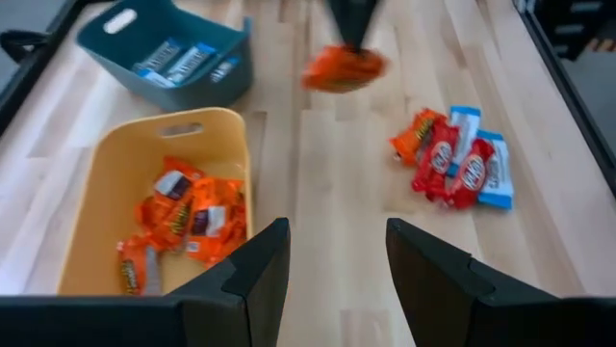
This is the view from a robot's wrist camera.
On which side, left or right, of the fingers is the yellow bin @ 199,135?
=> left
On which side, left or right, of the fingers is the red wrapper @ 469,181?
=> right
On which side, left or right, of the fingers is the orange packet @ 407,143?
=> right
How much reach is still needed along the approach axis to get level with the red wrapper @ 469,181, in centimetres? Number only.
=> 18.6
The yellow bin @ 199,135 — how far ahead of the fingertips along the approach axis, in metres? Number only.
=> 0.221
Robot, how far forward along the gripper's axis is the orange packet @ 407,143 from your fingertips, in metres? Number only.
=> 0.231
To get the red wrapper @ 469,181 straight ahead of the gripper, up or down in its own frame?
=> down
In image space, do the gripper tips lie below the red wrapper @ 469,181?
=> yes
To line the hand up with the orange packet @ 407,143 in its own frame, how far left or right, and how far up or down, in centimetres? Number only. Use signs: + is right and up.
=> 9.3, -2.5
